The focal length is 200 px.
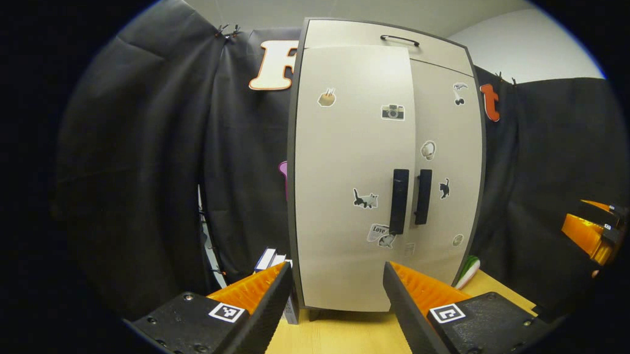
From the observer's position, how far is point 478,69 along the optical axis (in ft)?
2.17

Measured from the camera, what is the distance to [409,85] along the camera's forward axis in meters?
0.32

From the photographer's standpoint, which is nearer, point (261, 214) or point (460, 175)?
point (460, 175)

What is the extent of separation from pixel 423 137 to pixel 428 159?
2.42 inches

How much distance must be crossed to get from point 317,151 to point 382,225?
0.21 m

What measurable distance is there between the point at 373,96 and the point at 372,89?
0.062ft

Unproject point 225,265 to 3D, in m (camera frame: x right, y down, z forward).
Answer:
(-0.449, 0.477, 0.783)

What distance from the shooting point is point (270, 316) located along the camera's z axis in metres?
0.08

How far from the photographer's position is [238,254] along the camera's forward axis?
78.9 cm

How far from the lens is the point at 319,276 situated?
1.364 feet

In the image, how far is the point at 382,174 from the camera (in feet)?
1.15

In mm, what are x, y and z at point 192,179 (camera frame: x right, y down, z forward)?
(-459, 9, 623)

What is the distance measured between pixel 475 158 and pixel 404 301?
494mm

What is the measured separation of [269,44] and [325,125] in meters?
0.66

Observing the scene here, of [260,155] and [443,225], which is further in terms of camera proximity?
[260,155]

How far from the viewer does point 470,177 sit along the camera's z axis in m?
0.39

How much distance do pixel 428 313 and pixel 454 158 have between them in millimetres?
456

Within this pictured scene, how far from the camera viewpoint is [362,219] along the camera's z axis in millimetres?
372

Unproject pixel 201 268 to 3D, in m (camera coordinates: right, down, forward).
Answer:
(-0.490, 0.420, 0.630)

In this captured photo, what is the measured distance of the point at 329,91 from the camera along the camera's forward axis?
1.187 ft

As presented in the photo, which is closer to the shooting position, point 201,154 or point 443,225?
point 443,225
